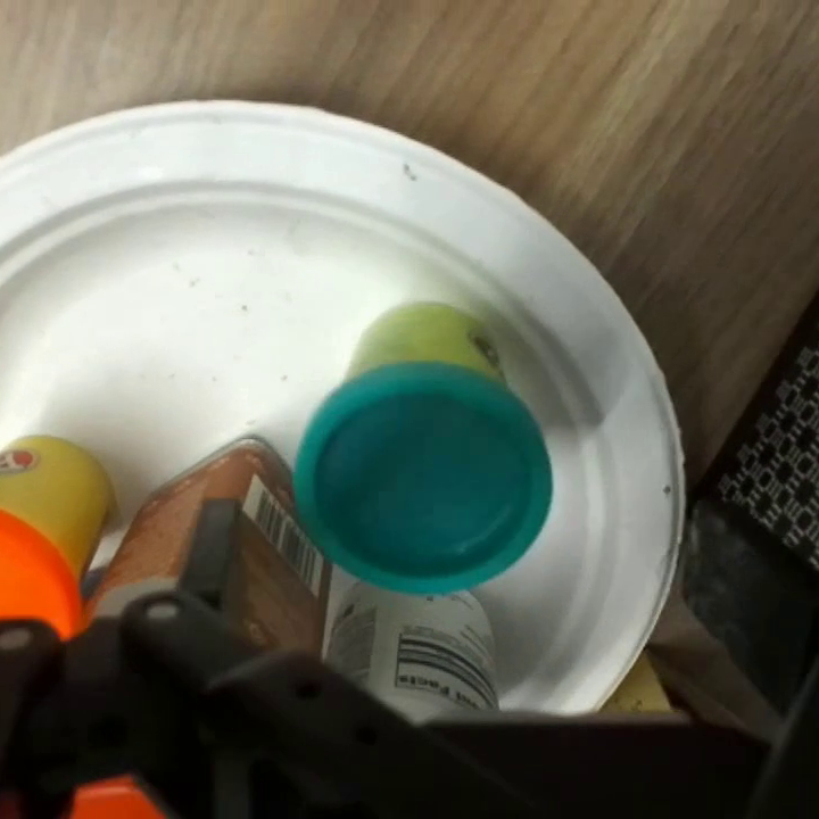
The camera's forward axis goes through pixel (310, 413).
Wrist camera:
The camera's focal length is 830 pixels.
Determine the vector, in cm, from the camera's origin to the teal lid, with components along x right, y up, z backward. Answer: (2.2, -1.3, -16.1)
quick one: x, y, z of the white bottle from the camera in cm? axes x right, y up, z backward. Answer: (2.5, -5.7, -20.6)
